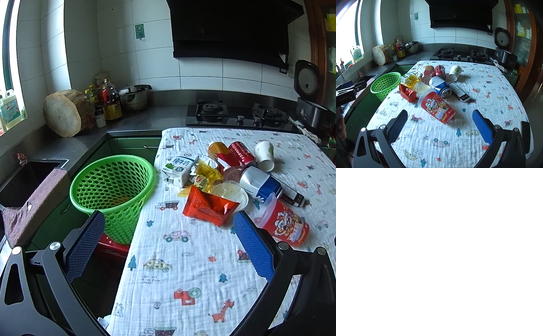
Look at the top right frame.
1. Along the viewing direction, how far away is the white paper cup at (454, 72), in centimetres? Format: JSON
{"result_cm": 42}
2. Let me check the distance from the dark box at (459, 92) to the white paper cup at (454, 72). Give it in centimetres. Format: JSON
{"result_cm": 13}
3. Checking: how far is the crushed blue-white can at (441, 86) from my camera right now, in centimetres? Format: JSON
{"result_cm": 33}
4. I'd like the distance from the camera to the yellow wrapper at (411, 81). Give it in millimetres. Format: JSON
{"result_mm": 375}
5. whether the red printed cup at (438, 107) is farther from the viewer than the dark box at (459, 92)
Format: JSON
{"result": false}
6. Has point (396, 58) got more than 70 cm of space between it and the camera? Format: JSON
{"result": true}
